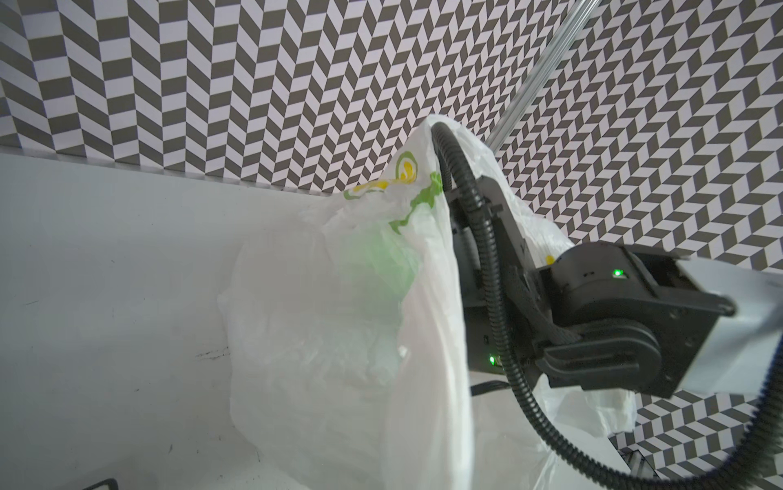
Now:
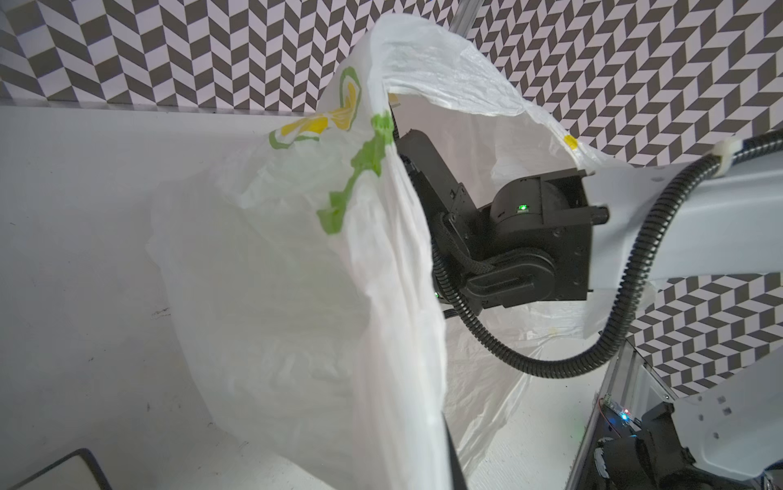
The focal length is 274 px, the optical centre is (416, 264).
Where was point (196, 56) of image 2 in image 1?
[281, 149]
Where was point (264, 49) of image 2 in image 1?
[332, 149]
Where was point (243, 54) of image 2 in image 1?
[317, 150]
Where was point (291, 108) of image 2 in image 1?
[342, 192]
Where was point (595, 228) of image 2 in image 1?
moved
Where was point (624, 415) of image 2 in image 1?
out of view
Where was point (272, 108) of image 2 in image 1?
[327, 191]
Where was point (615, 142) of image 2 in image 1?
hidden
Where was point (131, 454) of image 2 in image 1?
out of view
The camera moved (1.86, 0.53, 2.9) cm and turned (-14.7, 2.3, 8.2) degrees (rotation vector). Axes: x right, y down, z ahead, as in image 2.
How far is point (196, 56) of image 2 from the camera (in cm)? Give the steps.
Match in image 1: (281, 149)
Lens distortion: small, but non-square pixels can throw off triangulation
Depth by eye ≈ 37.3 cm
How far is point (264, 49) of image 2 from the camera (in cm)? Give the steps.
Match in image 1: (332, 149)
Lens distortion: small, but non-square pixels can throw off triangulation
Depth by eye ≈ 41.8 cm
